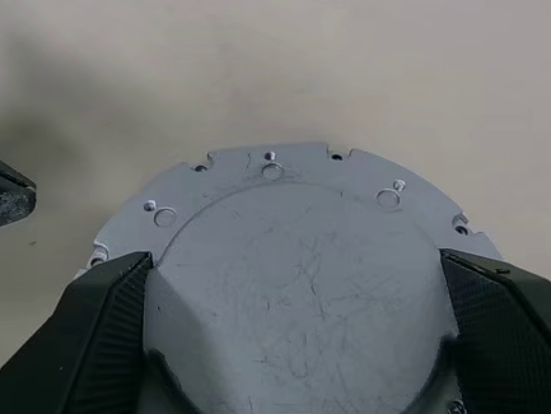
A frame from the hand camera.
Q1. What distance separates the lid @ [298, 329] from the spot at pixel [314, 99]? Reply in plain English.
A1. In the real scene, the lid @ [298, 329] and the spot at pixel [314, 99] are separated by 11.1 cm, point to point.

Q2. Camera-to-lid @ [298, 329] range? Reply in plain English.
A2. From where the picture was taken, the lid @ [298, 329] is about 8.9 cm away.

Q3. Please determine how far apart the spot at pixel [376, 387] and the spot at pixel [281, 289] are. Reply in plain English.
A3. The actual distance between the spot at pixel [376, 387] and the spot at pixel [281, 289] is close to 2.3 cm.

